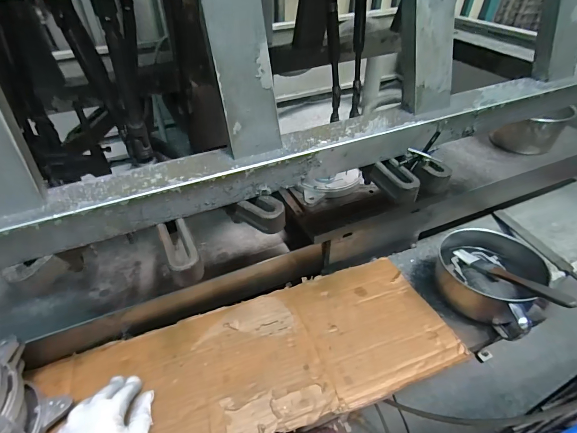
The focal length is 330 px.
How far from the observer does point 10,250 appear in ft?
0.93

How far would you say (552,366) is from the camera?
1241 millimetres

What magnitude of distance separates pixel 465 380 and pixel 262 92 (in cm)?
131.3

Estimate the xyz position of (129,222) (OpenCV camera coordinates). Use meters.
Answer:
(-0.156, 0.006, 0.318)

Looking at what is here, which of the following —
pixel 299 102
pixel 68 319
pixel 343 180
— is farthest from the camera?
pixel 299 102

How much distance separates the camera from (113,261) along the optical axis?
1.820 ft

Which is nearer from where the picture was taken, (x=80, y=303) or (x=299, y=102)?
(x=80, y=303)

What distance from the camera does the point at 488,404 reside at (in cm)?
119.0

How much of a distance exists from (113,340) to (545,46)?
765mm

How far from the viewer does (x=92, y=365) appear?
0.48 meters

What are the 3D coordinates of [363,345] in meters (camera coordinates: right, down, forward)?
(0.108, 0.188, 0.490)

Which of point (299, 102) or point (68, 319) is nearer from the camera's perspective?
point (68, 319)

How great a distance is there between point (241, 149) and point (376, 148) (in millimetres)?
161

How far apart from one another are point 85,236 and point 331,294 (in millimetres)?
385

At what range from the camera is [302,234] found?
0.57 meters

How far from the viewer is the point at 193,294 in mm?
587

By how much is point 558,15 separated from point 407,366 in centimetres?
50.8

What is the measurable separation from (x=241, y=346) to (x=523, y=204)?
746 mm

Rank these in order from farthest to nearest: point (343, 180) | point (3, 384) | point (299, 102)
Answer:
point (299, 102) > point (343, 180) > point (3, 384)

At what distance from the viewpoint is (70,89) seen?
1.748 ft

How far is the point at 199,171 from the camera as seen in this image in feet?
1.09

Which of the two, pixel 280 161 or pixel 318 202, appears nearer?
pixel 280 161

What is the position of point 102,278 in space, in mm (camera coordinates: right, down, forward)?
(-302, 101, 528)
